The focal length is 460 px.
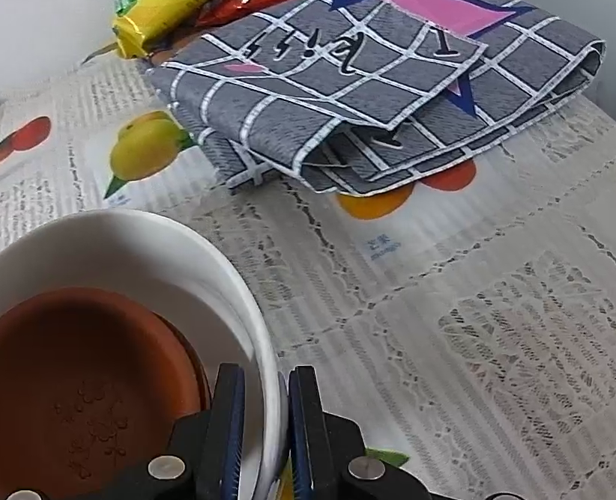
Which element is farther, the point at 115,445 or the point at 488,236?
the point at 488,236

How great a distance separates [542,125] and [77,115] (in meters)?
0.368

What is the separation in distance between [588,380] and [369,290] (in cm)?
11.2

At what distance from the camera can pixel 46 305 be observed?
0.390ft

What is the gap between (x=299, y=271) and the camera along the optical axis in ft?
0.750

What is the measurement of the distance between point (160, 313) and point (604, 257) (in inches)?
8.16

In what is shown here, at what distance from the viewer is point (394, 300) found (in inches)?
8.31

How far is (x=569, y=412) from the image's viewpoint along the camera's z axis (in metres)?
0.165

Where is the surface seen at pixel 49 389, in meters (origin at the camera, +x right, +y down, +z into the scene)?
(-0.076, 0.042, 0.117)

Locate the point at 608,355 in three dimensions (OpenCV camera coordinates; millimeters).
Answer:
(137, 46, 173)

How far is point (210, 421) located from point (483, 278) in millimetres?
160

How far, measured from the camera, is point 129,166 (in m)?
0.300

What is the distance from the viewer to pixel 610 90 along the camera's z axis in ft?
1.232

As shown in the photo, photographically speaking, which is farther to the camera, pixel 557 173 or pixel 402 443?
pixel 557 173

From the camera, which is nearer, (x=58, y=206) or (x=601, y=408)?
(x=601, y=408)

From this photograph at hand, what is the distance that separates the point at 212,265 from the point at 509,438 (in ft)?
0.456

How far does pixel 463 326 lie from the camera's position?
0.197 metres

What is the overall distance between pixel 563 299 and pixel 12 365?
0.223m

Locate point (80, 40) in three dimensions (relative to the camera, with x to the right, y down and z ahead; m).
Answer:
(-0.252, -0.241, 0.440)

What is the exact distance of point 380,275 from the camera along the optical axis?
220mm

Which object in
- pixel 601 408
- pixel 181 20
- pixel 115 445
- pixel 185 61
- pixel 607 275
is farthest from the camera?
pixel 181 20

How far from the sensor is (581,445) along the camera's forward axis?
0.510 ft

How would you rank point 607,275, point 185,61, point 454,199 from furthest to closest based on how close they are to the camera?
point 185,61
point 454,199
point 607,275
